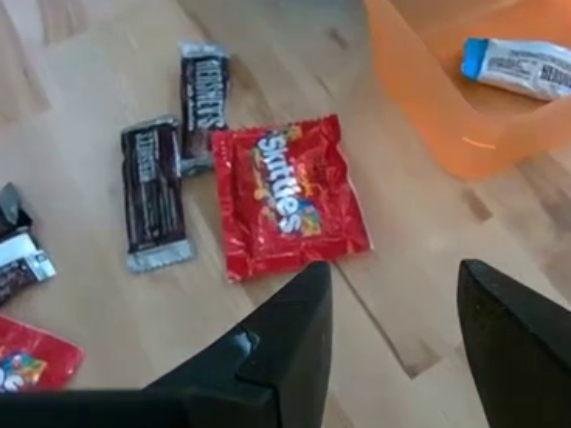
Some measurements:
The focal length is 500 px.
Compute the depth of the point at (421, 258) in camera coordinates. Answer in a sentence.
It's about 25.0 cm away.

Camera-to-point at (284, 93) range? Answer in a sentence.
It's about 30.4 cm away.

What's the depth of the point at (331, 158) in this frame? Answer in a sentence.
It's 26.7 cm away.

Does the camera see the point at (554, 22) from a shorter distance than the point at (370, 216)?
nope

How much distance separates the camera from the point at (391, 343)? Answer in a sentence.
Its depth is about 23.2 cm.

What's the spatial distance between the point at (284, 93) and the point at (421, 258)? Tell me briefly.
roughly 12.8 cm

